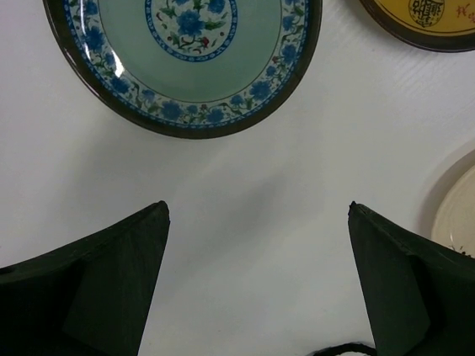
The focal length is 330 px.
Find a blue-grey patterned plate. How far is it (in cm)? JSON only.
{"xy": [194, 52], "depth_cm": 20.3}
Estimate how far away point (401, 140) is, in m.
0.239
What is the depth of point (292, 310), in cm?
31.8
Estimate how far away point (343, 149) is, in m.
0.241
